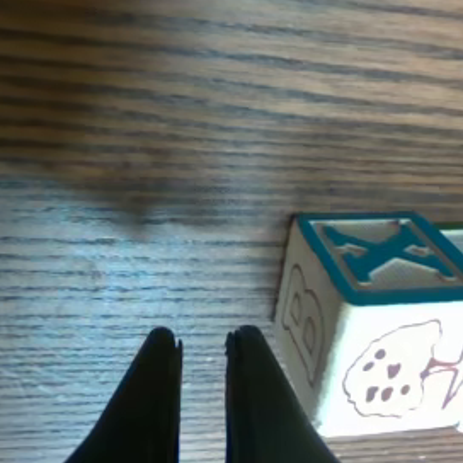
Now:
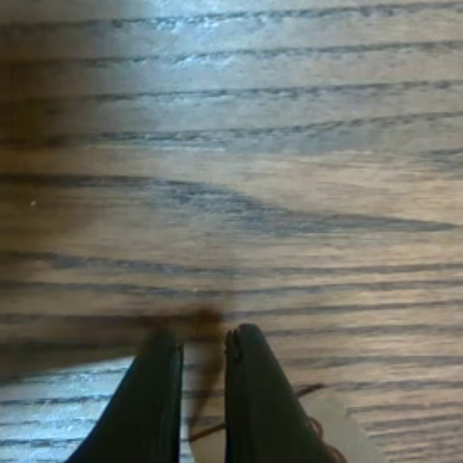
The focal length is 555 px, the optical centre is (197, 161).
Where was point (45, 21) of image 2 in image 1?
out of view
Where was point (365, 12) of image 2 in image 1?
out of view
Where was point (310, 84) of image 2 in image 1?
out of view
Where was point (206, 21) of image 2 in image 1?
out of view
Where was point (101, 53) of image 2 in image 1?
out of view
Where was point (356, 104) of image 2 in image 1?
out of view
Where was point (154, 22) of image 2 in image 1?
out of view
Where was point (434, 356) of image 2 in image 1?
out of view
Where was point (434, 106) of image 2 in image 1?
out of view
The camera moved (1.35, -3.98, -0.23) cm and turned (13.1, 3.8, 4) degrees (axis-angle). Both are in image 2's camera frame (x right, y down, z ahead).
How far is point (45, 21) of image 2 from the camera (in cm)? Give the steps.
Match in image 1: out of view, so can't triangulate
Depth by eye ≈ 8.8 cm
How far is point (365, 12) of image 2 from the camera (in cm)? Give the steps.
Match in image 1: out of view, so can't triangulate
Depth by eye ≈ 10.1 cm
